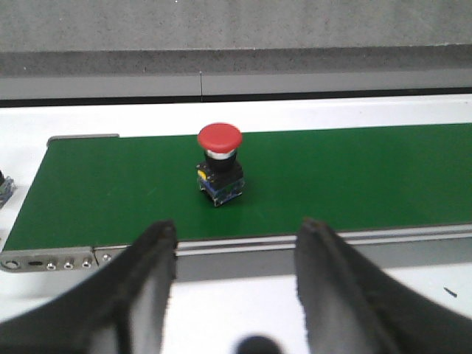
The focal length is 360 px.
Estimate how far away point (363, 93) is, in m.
0.604
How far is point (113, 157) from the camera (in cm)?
39.3
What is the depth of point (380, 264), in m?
0.382
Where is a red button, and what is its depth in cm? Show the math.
Pixel: (220, 138)
Endpoints: (198, 138), (241, 138)
Apparent size = 241 − 198 = 43 px
True size ≈ 3.8 cm
Distance from the camera = focal length × true size ÷ apparent size = 360 × 3.8 ÷ 43 = 31.8 cm
